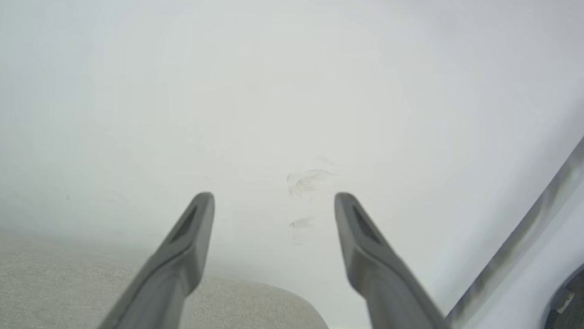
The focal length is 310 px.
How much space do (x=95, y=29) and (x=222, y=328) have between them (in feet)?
1.488

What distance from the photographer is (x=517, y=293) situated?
0.777m

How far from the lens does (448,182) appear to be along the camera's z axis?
2.141 feet

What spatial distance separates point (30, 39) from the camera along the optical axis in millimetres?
419

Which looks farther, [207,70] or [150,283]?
[207,70]

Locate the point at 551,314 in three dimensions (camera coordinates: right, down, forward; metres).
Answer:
(0.683, 0.394, 0.791)

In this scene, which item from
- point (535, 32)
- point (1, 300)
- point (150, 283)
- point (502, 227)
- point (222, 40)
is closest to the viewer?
point (150, 283)

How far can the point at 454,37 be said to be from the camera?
1.779 feet

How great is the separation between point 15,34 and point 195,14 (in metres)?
0.263

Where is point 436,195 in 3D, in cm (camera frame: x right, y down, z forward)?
(30.5, 6.6, 66.1)

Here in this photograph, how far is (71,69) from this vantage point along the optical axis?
1.457 feet

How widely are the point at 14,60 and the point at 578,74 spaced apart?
0.992m

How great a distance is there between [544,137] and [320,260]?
53.5 cm

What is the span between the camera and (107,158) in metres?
0.502

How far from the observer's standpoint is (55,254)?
0.351m

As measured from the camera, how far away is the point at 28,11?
0.407 meters

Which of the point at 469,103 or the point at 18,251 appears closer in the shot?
the point at 18,251

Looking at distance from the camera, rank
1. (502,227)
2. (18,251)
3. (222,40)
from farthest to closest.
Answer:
1. (502,227)
2. (222,40)
3. (18,251)

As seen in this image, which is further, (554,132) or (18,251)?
(554,132)

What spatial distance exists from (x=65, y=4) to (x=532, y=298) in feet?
3.810

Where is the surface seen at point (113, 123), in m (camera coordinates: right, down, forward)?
(-0.295, -0.068, 0.484)

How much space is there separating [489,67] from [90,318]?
71.7 cm

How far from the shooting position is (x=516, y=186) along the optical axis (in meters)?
0.690
